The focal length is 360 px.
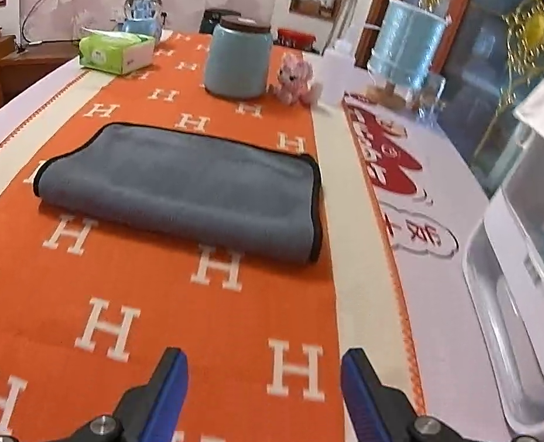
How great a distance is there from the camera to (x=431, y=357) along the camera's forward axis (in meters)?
0.292

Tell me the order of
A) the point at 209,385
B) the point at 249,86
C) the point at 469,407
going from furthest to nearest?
the point at 249,86 → the point at 469,407 → the point at 209,385

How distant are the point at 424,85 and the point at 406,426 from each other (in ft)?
2.760

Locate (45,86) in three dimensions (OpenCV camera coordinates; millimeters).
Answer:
(-427, -272, 556)

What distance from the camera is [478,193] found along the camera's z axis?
575mm

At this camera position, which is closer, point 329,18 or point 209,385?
point 209,385

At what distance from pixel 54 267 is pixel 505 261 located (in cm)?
41.8

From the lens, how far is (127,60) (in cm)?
61.1

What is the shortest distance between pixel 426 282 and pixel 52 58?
2354 mm

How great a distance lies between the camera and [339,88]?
67.9 centimetres

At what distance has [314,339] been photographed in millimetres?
283

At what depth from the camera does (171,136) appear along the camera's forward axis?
455 millimetres

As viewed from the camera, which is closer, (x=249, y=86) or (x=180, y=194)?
(x=180, y=194)

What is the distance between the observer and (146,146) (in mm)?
424

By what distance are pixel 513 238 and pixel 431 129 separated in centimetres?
55.0

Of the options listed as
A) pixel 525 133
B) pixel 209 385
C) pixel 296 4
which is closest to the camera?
pixel 209 385

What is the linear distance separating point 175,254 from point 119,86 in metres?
0.428

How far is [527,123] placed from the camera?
267 mm

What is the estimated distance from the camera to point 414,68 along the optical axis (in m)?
0.698

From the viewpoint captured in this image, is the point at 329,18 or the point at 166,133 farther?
the point at 329,18

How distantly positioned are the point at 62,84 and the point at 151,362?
1.925ft

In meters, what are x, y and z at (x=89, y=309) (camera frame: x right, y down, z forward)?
(-0.147, 0.068, 0.255)

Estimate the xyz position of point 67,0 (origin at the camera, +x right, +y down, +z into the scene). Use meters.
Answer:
(-1.382, -1.581, 1.838)
